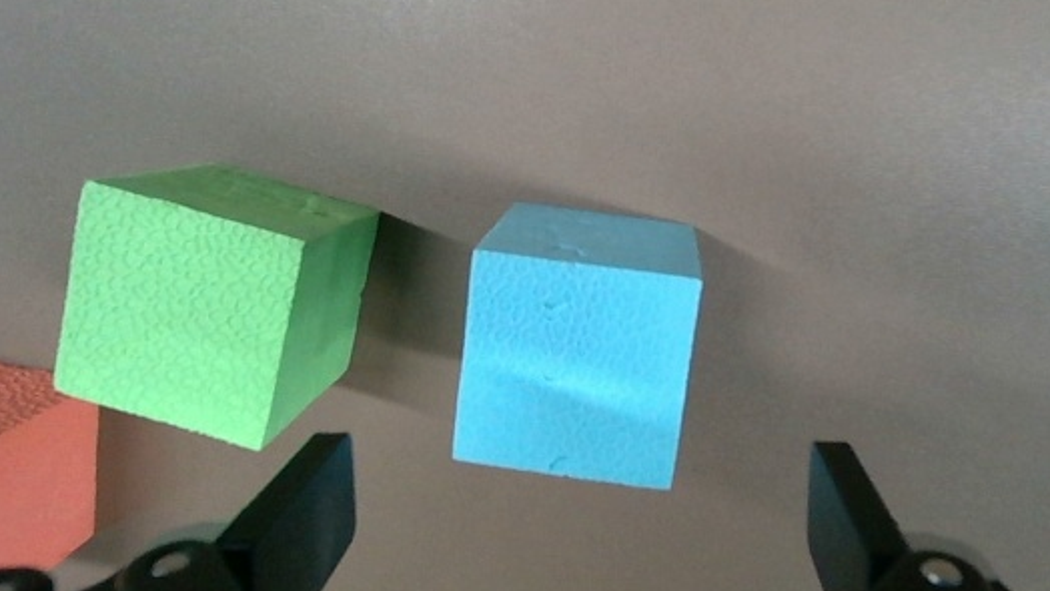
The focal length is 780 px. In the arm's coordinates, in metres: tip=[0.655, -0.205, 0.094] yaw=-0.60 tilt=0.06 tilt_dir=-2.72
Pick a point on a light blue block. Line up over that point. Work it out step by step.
Light blue block: at (580, 343)
Where the gripper would land: (596, 405)
Error right in the image ≈ -0.003 m
Error up in the image ≈ 0.017 m
Image right, in the arm's axes = (cos(yaw), sin(yaw)) = (cos(-0.60), sin(-0.60)) = (0.825, -0.565)
Image up, in the arm's axes = (-sin(yaw), cos(yaw)) = (0.565, 0.825)
Move = error right × image right + error up × image up = -0.003 × (0.825, -0.565) + 0.017 × (0.565, 0.825) = (0.007, 0.016) m
New position = tip + move = (0.655, -0.205) + (0.007, 0.016) = (0.662, -0.189) m
Length of the move = √(0.007² + 0.016²) = 0.017 m
Lined up before the move (within 0.02 m)? 0.017 < 0.02, so yes
